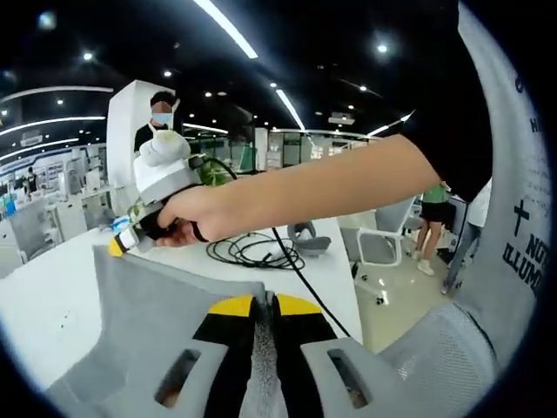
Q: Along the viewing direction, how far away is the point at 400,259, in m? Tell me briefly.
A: Close to 0.99 m.
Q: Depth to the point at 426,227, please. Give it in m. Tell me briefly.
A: 1.77 m.
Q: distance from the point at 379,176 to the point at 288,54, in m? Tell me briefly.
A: Estimated: 3.61 m.
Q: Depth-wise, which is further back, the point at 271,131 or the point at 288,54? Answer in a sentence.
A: The point at 271,131 is further.
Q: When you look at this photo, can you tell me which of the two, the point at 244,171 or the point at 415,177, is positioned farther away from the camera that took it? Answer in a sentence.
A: The farther one is the point at 244,171.
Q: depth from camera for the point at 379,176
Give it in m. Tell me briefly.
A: About 0.13 m.
